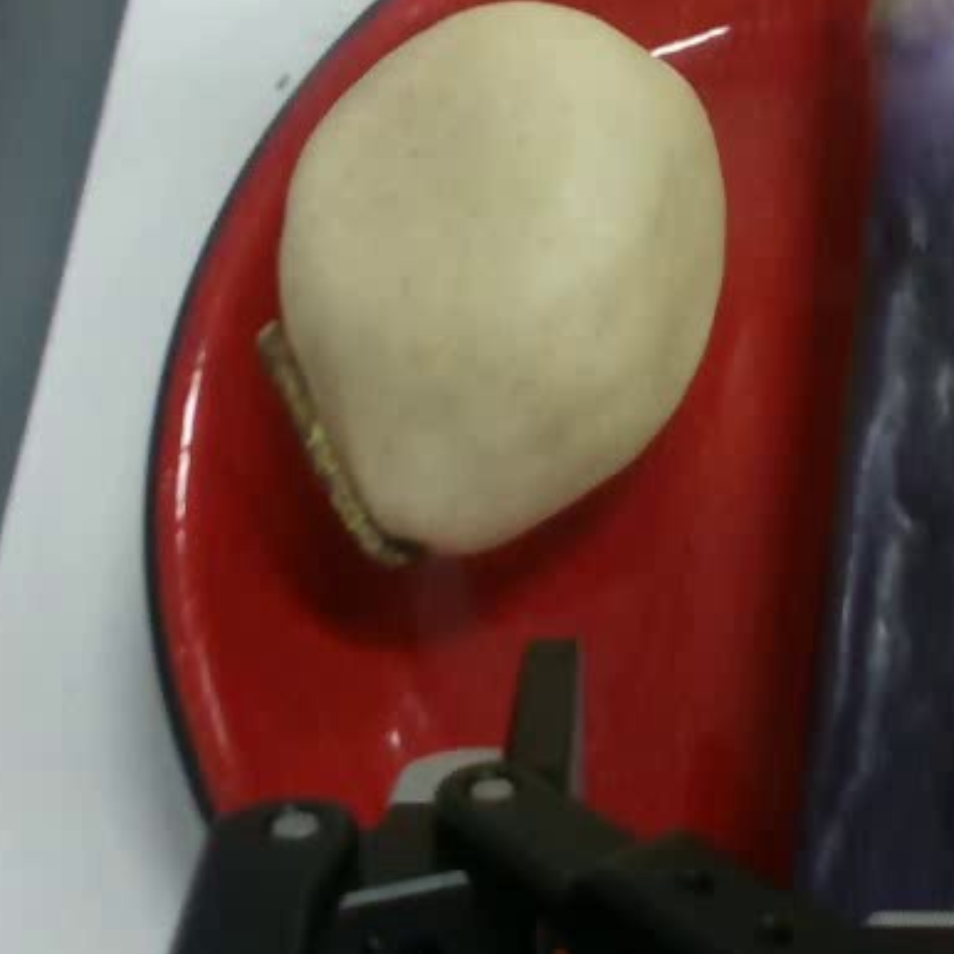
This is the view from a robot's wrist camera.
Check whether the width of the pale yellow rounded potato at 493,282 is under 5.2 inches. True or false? True.
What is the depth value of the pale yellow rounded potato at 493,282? 222 millimeters.
